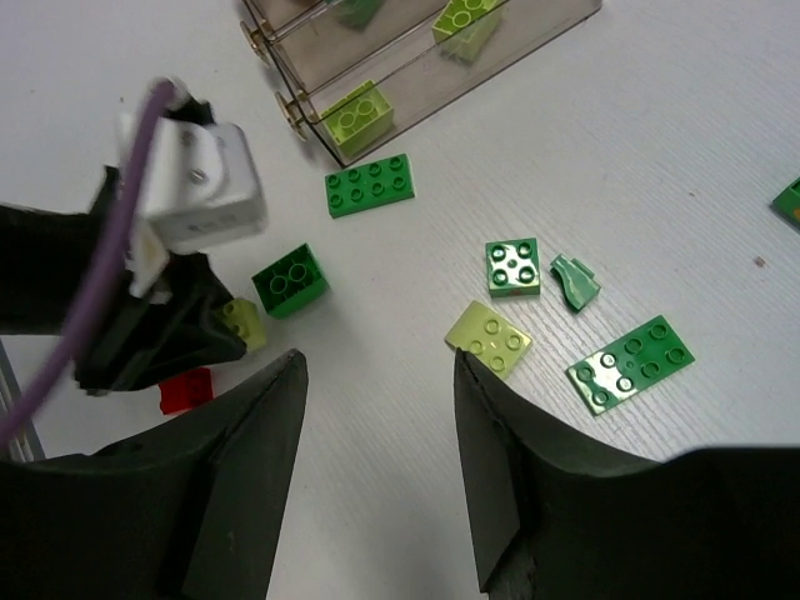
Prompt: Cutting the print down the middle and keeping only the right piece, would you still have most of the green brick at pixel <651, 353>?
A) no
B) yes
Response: B

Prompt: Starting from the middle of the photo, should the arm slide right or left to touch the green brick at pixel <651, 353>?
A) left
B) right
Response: B

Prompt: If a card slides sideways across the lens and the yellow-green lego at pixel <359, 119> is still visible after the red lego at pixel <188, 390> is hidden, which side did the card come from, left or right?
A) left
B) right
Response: A

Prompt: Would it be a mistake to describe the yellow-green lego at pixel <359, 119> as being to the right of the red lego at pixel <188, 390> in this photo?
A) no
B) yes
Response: A

